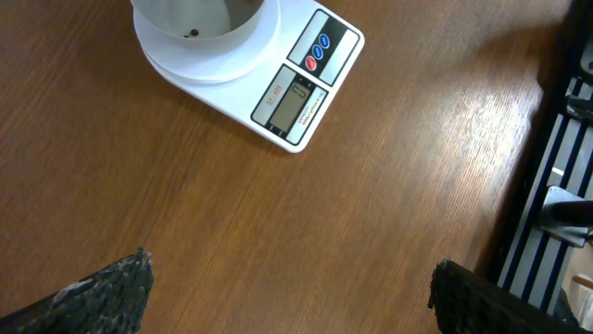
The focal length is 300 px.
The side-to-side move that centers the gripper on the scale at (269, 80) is 28 mm left.
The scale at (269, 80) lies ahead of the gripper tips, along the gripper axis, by 240 mm.
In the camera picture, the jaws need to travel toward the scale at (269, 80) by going up.
